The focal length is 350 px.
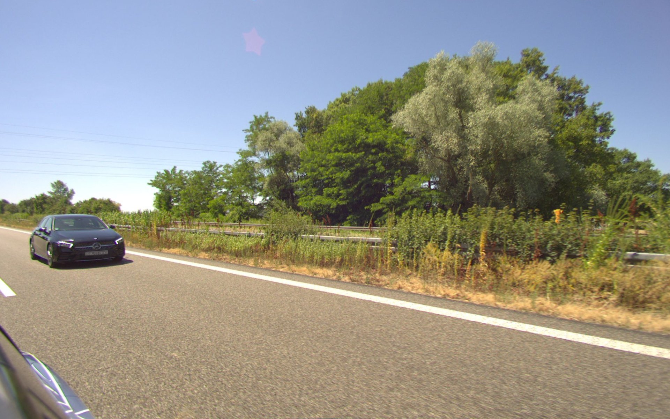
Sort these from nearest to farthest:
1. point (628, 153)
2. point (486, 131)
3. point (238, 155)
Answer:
point (486, 131) < point (238, 155) < point (628, 153)

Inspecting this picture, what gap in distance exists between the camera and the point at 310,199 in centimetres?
4324

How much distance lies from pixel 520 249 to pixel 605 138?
48382 mm

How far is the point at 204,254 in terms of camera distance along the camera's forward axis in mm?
11846

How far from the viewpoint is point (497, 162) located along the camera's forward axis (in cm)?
3091

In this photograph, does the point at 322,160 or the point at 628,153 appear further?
the point at 628,153

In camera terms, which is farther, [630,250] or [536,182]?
[536,182]

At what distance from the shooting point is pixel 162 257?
1161 centimetres

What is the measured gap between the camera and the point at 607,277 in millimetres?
5323

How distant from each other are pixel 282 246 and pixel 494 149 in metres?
25.6

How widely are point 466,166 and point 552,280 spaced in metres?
33.0

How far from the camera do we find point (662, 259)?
16.9 feet

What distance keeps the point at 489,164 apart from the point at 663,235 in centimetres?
2817

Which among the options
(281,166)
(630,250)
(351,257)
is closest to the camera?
(630,250)

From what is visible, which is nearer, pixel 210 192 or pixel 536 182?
pixel 536 182

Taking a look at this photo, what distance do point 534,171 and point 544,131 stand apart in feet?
10.5

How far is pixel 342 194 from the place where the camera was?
38310mm

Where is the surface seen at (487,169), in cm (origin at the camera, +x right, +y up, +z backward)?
(1456, 348, -3219)

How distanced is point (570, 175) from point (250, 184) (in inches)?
1843

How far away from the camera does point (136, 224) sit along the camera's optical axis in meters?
19.2

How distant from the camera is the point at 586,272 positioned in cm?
571

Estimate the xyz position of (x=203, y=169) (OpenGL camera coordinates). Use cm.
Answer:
(-2113, 631, -5828)

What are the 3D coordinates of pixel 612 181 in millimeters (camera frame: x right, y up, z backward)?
(34349, 3231, -42273)
